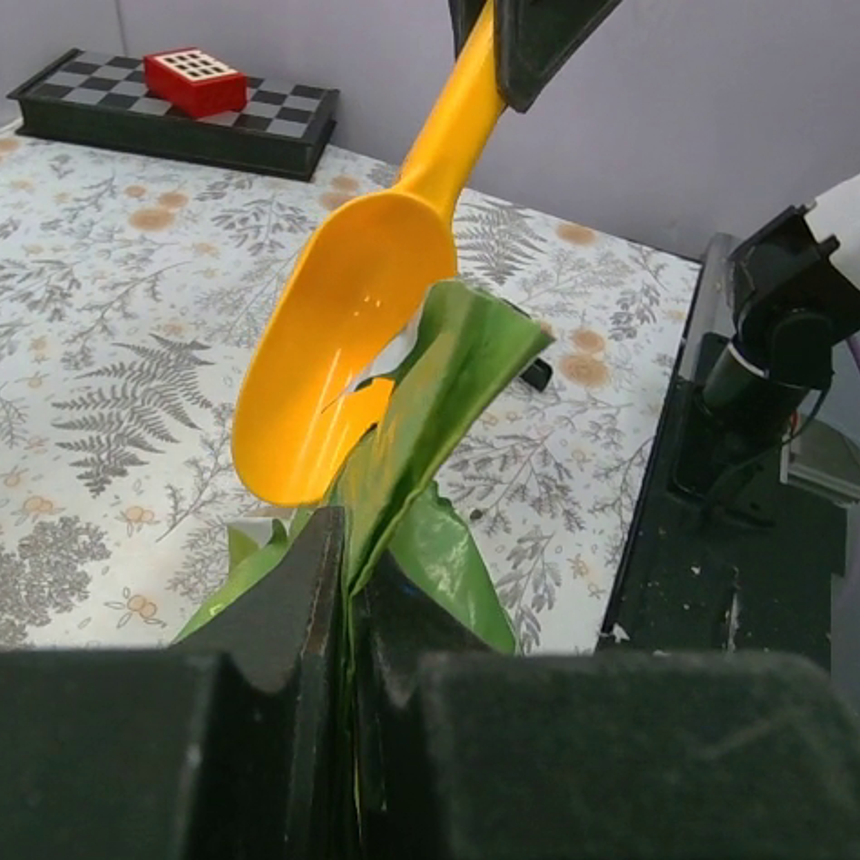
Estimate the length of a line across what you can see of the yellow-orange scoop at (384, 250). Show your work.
Physical span ≈ 18.8 cm
Edges: (259, 496), (493, 39)
Apparent span = √((493 − 259)² + (496 − 39)²) = 513 px
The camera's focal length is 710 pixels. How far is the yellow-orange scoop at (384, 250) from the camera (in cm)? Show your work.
Depth = focal length × physical span / apparent span = 710 × 18.8 / 513 = 26.0 cm
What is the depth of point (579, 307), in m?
0.620
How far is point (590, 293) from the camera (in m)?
0.638
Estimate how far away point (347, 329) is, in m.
0.274
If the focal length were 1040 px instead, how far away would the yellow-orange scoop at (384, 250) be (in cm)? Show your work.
Depth = focal length × physical span / apparent span = 1040 × 18.8 / 513 = 38.1 cm
